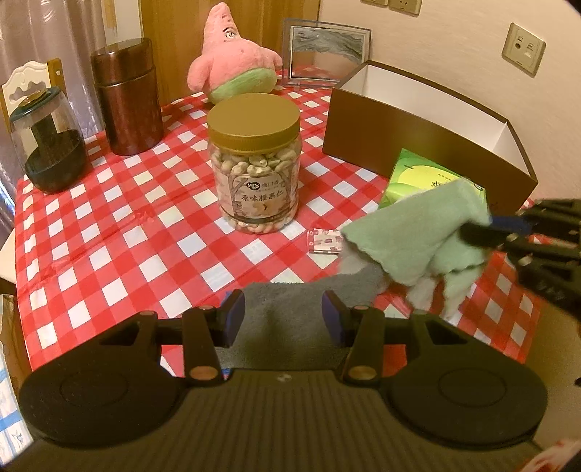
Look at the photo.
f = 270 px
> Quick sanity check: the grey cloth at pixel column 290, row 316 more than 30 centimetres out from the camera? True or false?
False.
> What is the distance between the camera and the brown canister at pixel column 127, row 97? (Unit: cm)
33.9
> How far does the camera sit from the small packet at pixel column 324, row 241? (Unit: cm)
31.4
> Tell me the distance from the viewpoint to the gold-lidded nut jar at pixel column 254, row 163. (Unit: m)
0.246
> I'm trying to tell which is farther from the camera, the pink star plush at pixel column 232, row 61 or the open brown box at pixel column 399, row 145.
pink star plush
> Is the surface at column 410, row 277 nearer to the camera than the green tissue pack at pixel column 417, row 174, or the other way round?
surface at column 410, row 277
